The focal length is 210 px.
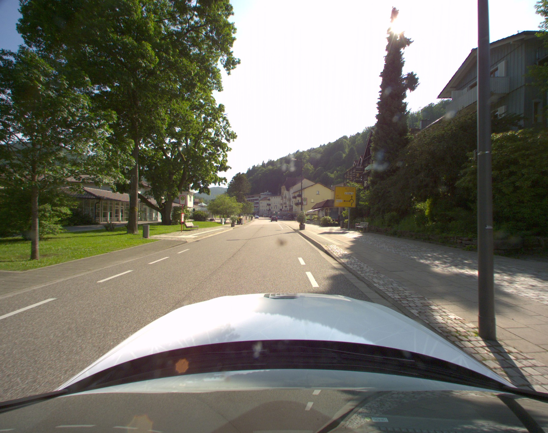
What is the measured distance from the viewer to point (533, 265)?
572 cm

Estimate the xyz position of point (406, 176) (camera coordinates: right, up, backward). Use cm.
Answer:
(836, 251, -1328)

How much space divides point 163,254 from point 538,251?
13.8m

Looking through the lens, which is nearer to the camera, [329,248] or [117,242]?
[329,248]

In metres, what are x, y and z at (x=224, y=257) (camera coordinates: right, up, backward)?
(-2.01, -1.57, -7.75)

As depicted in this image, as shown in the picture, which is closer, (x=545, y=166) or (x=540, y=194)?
(x=545, y=166)

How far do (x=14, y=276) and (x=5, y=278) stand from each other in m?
0.18

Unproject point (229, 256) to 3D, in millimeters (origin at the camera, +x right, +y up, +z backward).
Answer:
(-1886, -1592, -8025)

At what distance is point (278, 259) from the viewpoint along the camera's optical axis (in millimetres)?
7356

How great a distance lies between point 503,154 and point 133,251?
1584 cm

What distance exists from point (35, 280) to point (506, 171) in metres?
15.0

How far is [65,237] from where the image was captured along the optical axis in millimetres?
11769

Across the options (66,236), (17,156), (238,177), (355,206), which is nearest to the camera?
(17,156)

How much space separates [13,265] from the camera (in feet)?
20.4

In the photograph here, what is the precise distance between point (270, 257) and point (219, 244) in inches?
203

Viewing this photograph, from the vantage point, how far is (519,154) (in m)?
7.63

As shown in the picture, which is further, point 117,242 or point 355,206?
point 355,206

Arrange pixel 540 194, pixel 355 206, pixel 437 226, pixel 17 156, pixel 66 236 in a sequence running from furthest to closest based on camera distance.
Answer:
pixel 355 206 > pixel 66 236 > pixel 437 226 > pixel 540 194 > pixel 17 156

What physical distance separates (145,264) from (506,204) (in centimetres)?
1324

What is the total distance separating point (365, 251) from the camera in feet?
26.6

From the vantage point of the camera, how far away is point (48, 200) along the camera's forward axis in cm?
1029

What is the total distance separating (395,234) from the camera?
523 inches

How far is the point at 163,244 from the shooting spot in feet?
36.2
